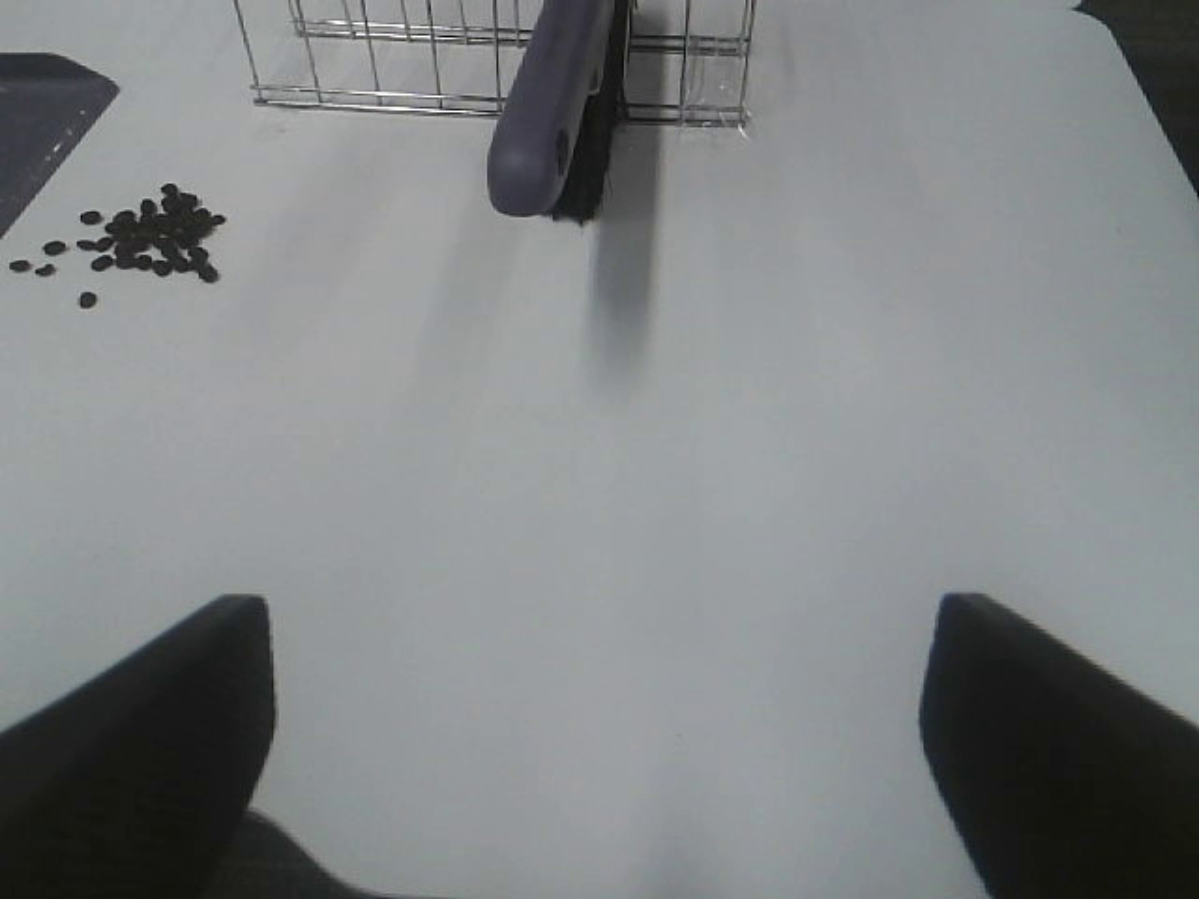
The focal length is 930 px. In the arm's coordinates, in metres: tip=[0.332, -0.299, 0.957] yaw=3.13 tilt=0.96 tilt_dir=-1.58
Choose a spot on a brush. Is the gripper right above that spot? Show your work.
Brush: pixel (553, 105)
Going straight down, the gripper lands: below the image
Error right in the image ~ -0.013 m
Error up in the image ~ 0.259 m
Image right, in the arm's axes = (cos(yaw), sin(yaw)) = (cos(3.13), sin(3.13)) = (-1.000, 0.012)
Image up, in the arm's axes = (-sin(yaw), cos(yaw)) = (-0.012, -1.000)
Move = error right * image right + error up * image up = -0.013 * (-1.000, 0.012) + 0.259 * (-0.012, -1.000) = (0.010, -0.259) m
Target = tip + move = (0.332, -0.299) + (0.010, -0.259) = (0.342, -0.558) m
Length of the move = sqrt(0.010**2 + (-0.259)**2) = 0.259 m
Lined up (within 0.02 m)? 0.259 >= 0.02, so no
